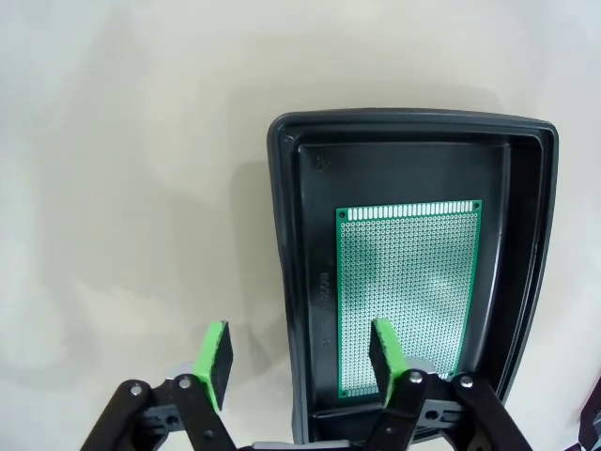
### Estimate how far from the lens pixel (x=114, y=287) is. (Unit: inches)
6.5 inches

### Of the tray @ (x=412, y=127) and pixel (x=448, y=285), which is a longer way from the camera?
pixel (x=448, y=285)

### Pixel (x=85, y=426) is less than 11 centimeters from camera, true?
nope

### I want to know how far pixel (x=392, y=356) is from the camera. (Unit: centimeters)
11.7 centimeters

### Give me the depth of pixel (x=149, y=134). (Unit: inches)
5.6 inches

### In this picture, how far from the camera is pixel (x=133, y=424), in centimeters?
8.4 centimeters

